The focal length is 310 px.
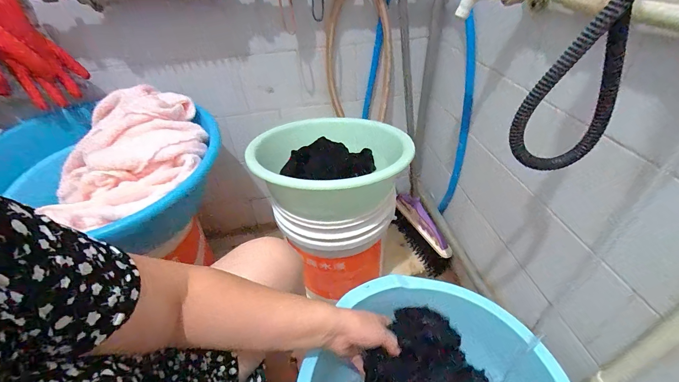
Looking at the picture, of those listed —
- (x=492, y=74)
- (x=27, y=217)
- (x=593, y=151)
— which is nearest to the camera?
(x=27, y=217)

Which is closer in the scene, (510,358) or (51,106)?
(510,358)

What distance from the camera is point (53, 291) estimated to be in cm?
21.2

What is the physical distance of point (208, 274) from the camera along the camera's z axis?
1.189 feet

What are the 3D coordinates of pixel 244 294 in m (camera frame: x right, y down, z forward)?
(-0.115, 0.125, 0.373)

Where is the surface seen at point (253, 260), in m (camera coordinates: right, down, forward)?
(-0.133, 0.108, 0.479)

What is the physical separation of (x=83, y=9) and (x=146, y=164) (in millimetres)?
360

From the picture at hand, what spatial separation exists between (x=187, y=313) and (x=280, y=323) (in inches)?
4.17

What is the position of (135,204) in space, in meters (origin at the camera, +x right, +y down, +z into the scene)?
(-0.336, 0.023, 0.509)

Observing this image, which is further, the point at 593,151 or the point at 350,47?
the point at 350,47

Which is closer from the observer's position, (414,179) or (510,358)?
(510,358)

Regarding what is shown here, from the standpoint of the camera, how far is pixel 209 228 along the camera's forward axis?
2.548ft

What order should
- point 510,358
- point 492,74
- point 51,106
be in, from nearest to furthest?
point 510,358, point 492,74, point 51,106

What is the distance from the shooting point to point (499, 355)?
0.492 meters

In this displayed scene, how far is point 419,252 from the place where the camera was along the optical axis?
1.021 metres

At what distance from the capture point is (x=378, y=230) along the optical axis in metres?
0.700

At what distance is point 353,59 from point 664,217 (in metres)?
0.655

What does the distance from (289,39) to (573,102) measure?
0.581m

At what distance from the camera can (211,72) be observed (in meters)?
0.764

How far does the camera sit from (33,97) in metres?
0.675

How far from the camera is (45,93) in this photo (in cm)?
67.7

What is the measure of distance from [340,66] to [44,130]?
70.0 centimetres

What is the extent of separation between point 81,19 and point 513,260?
1013 millimetres
